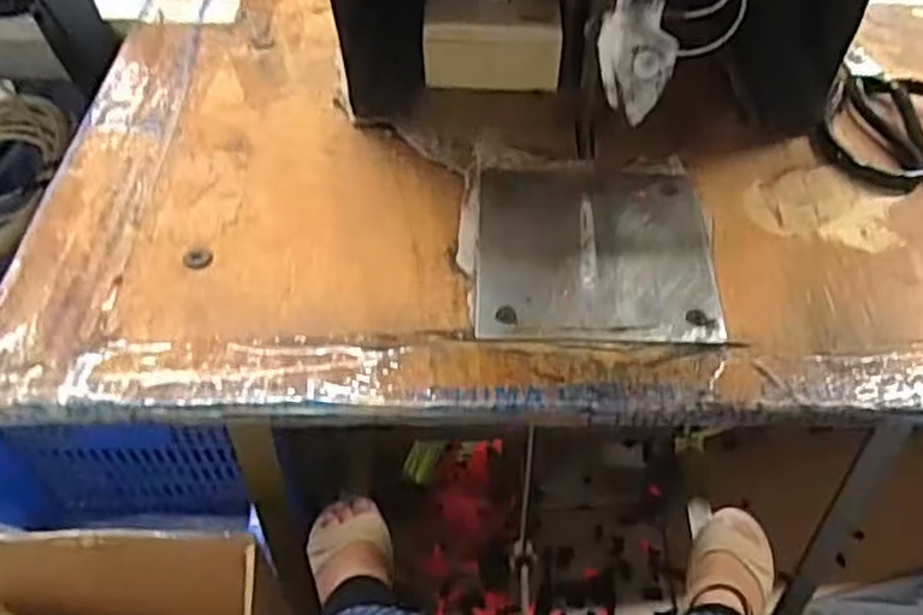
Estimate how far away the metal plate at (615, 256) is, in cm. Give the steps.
Edges: (474, 259), (712, 259)
Actual size ≈ 12.9 cm
Size in pixels = 712 - 474 = 238 px
Focal length ≈ 810 px
Distance = focal length × actual size / size in pixels = 810 × 12.9 / 238 = 43.9 cm
